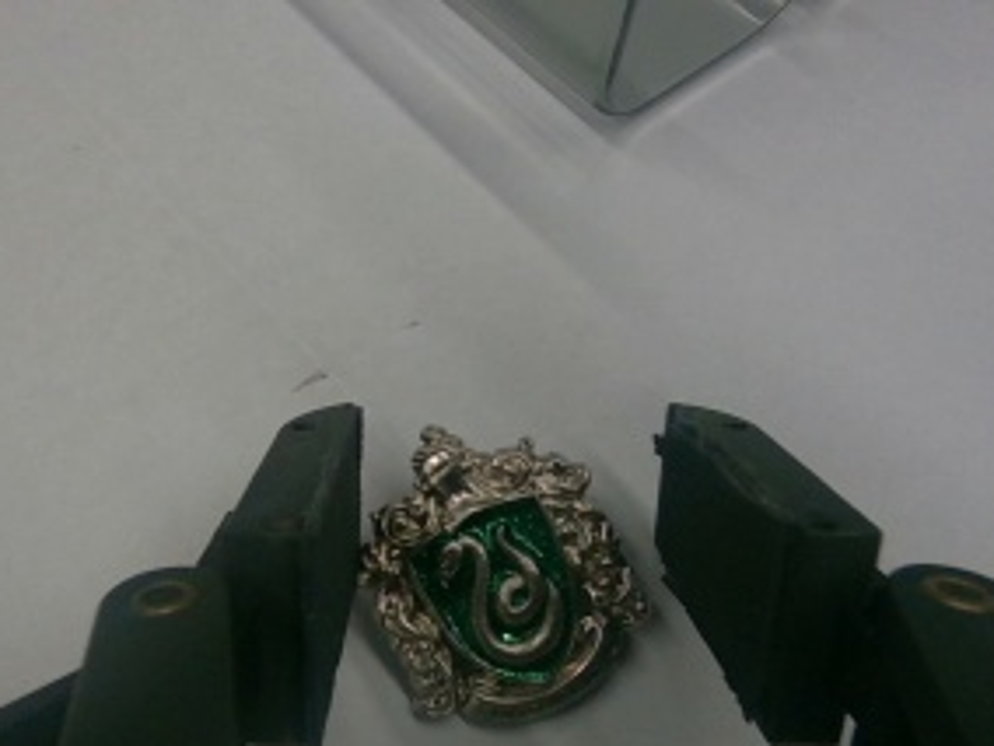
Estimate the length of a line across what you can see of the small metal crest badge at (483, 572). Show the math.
Physical size ~ 3.0 cm
Edges: (379, 616), (605, 521)
Size in pixels = sqrt((605 - 379)**2 + (616 - 521)**2) = 245 px
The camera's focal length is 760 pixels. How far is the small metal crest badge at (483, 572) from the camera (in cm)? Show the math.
Distance = focal length * physical size / size in pixels = 760 * 3.0 / 245 = 9.3 cm
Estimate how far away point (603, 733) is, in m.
0.10
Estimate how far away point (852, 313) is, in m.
0.13
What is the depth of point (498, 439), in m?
0.12
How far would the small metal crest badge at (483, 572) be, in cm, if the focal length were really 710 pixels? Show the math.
Distance = focal length * physical size / size in pixels = 710 * 3.0 / 245 = 8.7 cm
